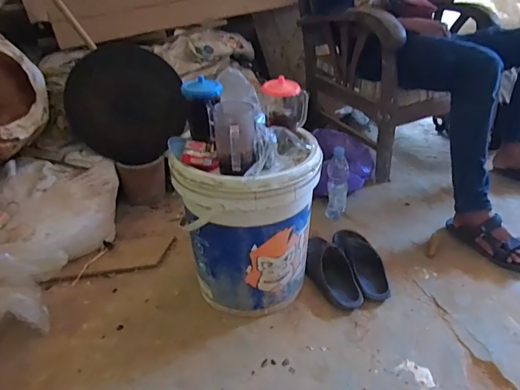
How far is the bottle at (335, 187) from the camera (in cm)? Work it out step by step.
Edges: (338, 146), (336, 219)
True size across the view ~ 22.5 cm
Size in pixels = sqrt((338 - 336)**2 + (219 - 146)**2) = 73 px
Focal length ~ 400 px
Distance from the camera = focal length * true size / size in pixels = 400 * 22.5 / 73 = 123.3 cm
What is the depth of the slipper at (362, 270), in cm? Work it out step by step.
Edges: (342, 229), (383, 301)
True size across the view ~ 22.2 cm
Size in pixels = sqrt((383 - 342)**2 + (301 - 229)**2) = 83 px
Distance from the camera = focal length * true size / size in pixels = 400 * 22.2 / 83 = 107.0 cm
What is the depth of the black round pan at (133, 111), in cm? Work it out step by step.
Edges: (126, 41), (126, 165)
True size across the view ~ 37.4 cm
Size in pixels = 165 - 41 = 124 px
Distance from the camera = focal length * true size / size in pixels = 400 * 37.4 / 124 = 120.6 cm
